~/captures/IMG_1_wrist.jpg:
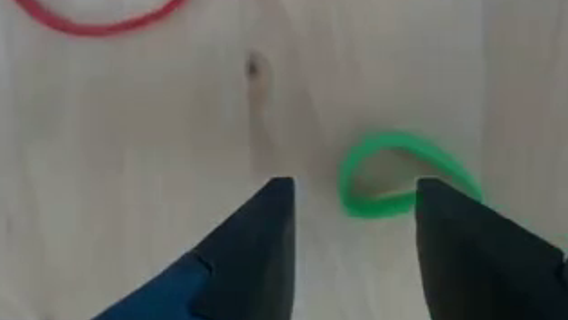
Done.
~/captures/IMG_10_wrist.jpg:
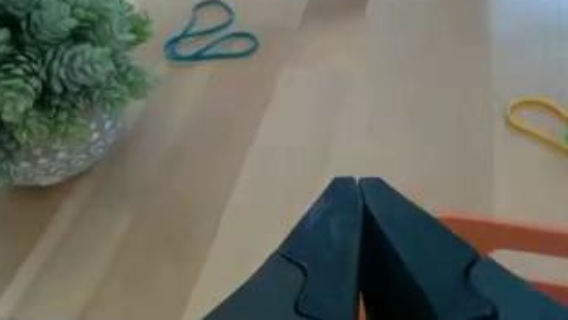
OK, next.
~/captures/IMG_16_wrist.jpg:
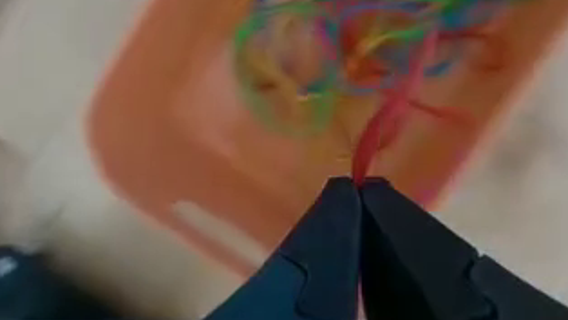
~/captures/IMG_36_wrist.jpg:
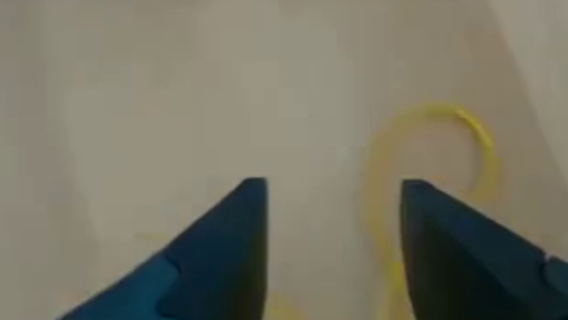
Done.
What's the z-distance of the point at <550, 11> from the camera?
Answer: Around 0.165 metres.
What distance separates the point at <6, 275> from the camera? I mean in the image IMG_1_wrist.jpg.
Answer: Around 0.131 metres.
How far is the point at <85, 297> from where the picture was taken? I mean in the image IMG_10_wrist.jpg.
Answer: Around 0.293 metres.
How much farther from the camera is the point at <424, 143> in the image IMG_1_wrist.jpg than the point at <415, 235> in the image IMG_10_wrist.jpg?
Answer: 0.039 metres.
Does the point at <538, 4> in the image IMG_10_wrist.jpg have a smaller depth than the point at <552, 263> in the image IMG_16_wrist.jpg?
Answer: No.
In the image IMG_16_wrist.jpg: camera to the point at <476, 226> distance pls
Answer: Around 0.304 metres.
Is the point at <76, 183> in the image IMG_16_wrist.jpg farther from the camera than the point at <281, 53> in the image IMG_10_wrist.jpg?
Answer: No.
